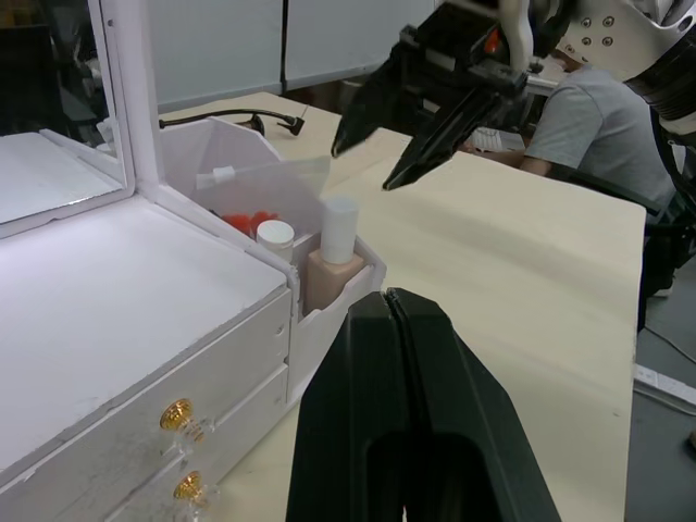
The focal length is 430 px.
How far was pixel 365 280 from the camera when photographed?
31.4cm

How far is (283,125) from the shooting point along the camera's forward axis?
0.692 meters

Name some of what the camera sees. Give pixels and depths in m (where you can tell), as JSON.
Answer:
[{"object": "seated person", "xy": [587, 114], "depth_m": 0.920}, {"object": "foundation bottle", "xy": [334, 268], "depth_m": 0.300}, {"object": "hand pump", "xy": [250, 123]}, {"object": "clear brush set pack", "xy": [268, 176]}]

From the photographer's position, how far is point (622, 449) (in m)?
0.284

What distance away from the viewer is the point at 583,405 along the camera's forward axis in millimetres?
314

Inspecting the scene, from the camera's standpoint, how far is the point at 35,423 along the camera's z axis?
130 mm

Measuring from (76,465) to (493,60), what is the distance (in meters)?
0.266

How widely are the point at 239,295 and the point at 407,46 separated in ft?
0.559

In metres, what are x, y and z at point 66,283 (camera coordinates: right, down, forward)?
(-0.123, 0.011, 0.188)

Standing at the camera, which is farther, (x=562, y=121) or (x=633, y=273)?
(x=562, y=121)

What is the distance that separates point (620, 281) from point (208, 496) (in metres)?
0.454

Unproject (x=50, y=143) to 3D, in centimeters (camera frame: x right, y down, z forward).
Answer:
(-19.7, -7.7, 28.4)

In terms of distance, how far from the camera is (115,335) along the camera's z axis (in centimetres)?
16.5

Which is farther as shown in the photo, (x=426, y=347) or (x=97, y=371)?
(x=97, y=371)

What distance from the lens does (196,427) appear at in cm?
18.5

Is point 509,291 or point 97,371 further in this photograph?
point 509,291

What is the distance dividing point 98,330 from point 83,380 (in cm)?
2.6

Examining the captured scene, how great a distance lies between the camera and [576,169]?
975 millimetres
